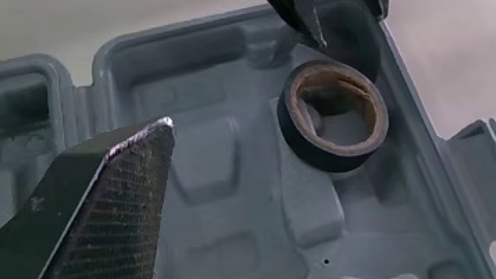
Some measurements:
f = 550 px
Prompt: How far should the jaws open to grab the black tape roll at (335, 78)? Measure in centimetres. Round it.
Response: My estimate is 4 centimetres.

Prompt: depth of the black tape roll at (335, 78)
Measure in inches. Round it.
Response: Close to 9 inches.

